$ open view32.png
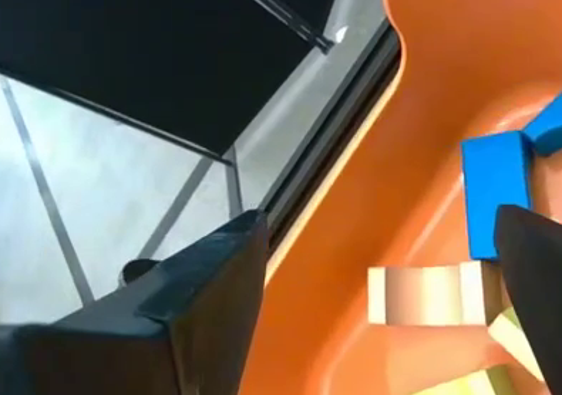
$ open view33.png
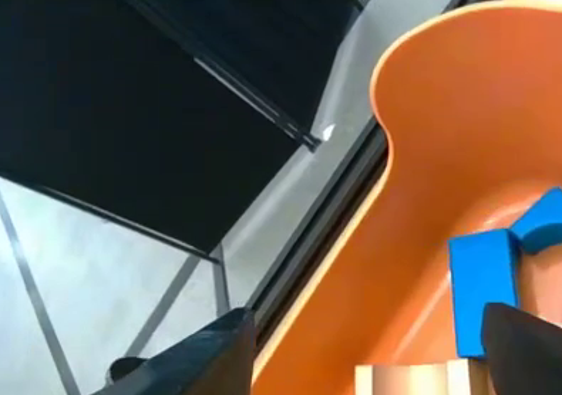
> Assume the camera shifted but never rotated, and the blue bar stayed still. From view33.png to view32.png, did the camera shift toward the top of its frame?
no
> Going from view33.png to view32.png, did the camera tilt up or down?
down
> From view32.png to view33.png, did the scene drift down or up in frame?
down
